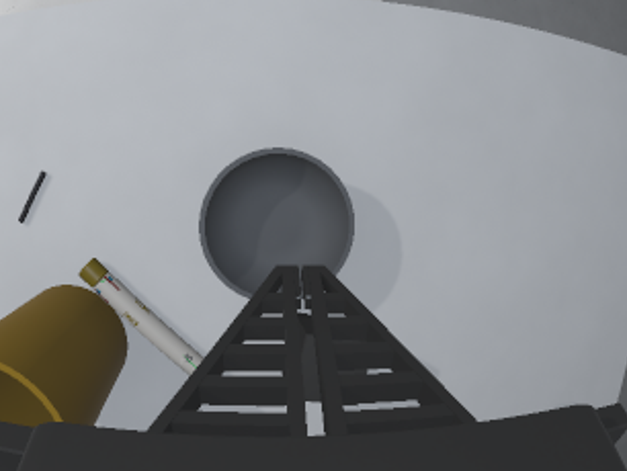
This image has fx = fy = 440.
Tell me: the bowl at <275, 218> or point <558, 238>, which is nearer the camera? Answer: bowl at <275, 218>
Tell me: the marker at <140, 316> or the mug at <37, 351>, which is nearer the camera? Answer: mug
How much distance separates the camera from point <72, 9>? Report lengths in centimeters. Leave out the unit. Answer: 21.2
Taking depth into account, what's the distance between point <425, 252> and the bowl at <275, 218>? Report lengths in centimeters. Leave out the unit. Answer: 9.8
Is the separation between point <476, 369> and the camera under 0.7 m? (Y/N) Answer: Y
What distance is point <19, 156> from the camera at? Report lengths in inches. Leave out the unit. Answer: 8.5
